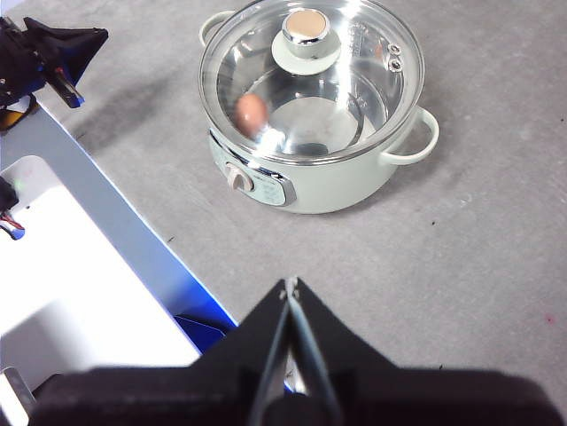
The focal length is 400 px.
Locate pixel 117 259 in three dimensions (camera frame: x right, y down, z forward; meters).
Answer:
(-0.215, 0.059, 0.497)

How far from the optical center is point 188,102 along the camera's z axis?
23.39 inches

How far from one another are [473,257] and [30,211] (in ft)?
1.858

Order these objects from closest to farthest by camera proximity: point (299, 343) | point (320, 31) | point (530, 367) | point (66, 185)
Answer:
point (299, 343), point (320, 31), point (530, 367), point (66, 185)

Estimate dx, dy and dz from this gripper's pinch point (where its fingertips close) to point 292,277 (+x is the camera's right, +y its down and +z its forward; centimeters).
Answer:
(0.3, 5.3, 34.5)

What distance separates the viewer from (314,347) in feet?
0.283

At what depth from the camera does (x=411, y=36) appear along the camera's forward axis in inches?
16.83

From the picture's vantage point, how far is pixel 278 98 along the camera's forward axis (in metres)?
0.532

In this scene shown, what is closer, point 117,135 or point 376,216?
point 376,216

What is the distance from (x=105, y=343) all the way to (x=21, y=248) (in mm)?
177

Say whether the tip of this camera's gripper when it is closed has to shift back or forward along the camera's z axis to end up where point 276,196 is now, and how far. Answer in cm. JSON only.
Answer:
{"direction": "forward", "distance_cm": 30.1}

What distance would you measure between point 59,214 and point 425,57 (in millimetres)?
562

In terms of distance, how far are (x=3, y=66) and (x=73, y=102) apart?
8.6cm

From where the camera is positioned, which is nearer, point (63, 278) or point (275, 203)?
point (275, 203)

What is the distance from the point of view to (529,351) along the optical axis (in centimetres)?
42.7

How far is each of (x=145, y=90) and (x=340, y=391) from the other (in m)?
0.624

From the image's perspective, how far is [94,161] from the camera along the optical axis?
558 millimetres

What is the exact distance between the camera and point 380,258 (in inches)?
18.92

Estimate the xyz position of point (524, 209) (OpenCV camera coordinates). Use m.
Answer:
(0.286, -0.003, 0.493)

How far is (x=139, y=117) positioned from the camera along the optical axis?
0.587 metres

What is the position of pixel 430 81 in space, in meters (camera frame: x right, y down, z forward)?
(0.202, -0.189, 0.582)

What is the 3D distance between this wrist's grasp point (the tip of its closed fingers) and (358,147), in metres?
0.276

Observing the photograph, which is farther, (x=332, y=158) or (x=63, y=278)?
(x=63, y=278)

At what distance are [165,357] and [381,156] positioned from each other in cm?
32.0

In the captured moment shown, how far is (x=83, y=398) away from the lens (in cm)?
5.2

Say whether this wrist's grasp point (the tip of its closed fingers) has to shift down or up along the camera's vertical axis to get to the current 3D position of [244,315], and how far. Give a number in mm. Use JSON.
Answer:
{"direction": "down", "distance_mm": 94}

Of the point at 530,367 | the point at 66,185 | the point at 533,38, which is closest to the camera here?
the point at 530,367
